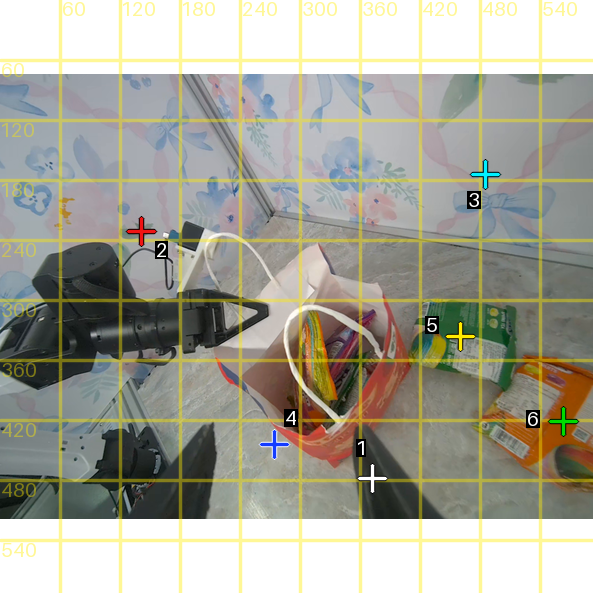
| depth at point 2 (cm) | 67.9 |
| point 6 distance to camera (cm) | 32.3 |
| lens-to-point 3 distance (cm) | 45.4 |
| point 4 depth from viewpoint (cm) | 48.2 |
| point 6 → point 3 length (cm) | 36.7 |
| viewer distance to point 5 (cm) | 41.7 |
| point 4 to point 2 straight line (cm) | 62.1 |
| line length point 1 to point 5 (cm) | 41.8 |
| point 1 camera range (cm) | 7.6 |
